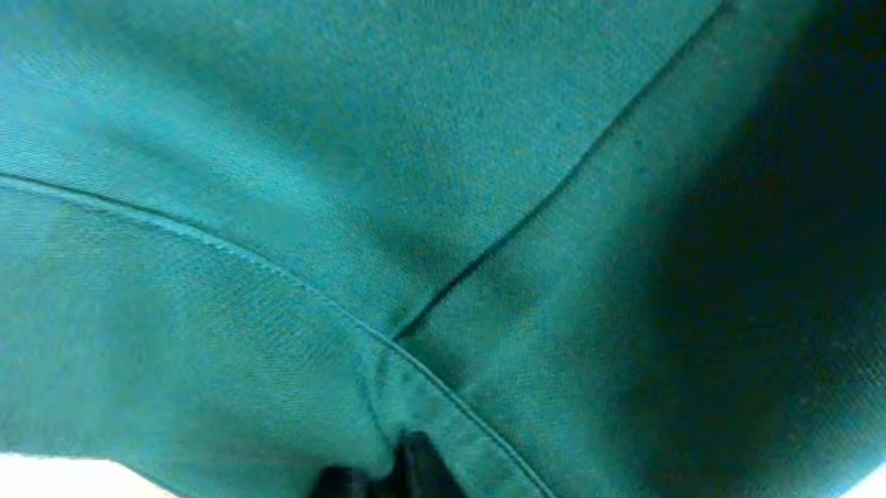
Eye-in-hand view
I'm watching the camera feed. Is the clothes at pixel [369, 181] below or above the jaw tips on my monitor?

Above.

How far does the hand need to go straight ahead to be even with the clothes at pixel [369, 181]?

Roughly 2.7 cm.

